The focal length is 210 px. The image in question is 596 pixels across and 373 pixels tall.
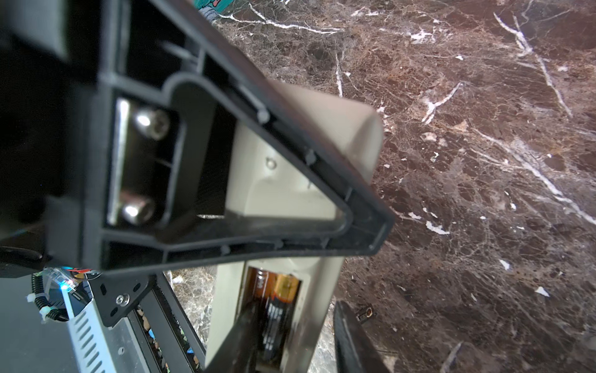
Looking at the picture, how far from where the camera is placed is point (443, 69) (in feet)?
0.89

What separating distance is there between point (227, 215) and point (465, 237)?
0.23 metres

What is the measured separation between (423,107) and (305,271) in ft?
0.89

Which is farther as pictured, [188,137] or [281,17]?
[281,17]

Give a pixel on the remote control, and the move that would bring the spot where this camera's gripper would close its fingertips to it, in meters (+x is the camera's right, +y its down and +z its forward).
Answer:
(348, 135), offset (0.017, -0.066, -0.032)

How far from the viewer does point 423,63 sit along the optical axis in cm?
28.2

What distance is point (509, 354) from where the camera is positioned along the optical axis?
0.17 m

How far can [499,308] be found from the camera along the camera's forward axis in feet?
0.58

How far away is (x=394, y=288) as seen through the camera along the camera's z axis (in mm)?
199

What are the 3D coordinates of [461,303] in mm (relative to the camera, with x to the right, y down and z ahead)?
(146, 91, 183)

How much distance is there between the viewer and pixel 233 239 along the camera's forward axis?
0.06 metres

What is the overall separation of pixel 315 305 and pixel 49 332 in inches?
15.59

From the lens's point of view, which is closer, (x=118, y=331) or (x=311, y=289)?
(x=311, y=289)

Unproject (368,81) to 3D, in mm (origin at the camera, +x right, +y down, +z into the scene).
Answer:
(103, -147, 293)

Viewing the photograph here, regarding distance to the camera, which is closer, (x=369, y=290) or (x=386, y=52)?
(x=369, y=290)

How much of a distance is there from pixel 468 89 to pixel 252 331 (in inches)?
13.05

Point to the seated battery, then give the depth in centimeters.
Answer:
(282, 291), 8.1 centimeters

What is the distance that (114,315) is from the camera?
0.820 feet

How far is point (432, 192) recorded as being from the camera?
222mm
